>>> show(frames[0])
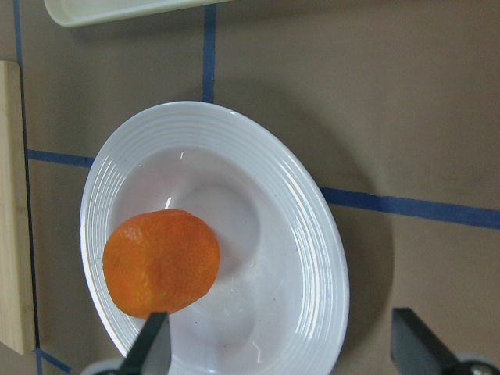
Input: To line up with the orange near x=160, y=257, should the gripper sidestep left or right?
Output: left
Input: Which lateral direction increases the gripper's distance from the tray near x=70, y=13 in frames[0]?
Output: right
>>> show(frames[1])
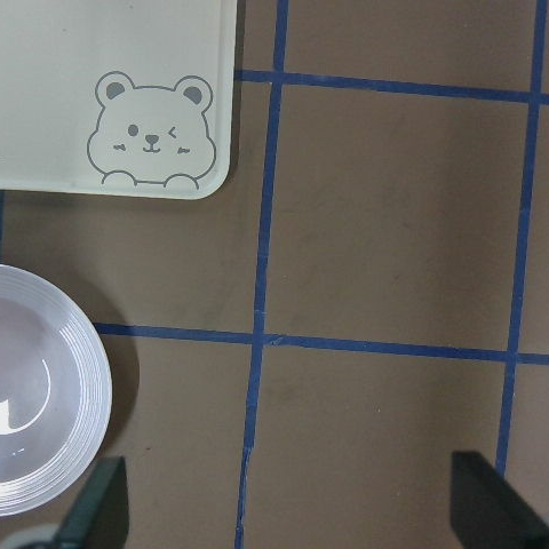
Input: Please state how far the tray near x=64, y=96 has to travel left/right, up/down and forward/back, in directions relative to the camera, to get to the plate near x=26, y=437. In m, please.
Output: 0.037 m to the left / 0.311 m down / 0.007 m forward
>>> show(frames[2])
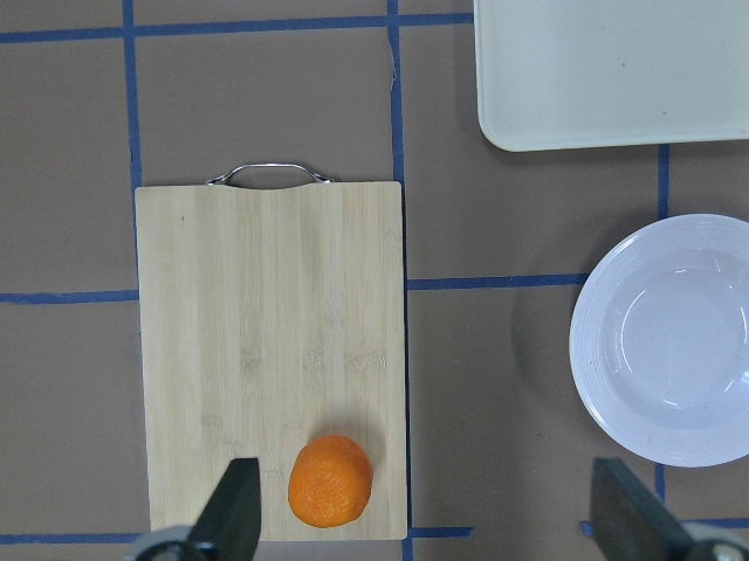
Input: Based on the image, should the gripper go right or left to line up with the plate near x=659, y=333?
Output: right
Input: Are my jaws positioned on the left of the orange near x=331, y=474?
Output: no
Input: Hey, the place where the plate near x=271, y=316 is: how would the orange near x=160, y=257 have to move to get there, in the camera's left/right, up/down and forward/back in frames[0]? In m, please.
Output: 0.069 m to the right / 0.046 m down / 0.028 m forward
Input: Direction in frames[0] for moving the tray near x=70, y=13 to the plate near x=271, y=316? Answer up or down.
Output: down
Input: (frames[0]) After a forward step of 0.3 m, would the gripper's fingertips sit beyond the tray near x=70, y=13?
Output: yes
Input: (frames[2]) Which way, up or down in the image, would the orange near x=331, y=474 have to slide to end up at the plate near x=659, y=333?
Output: up
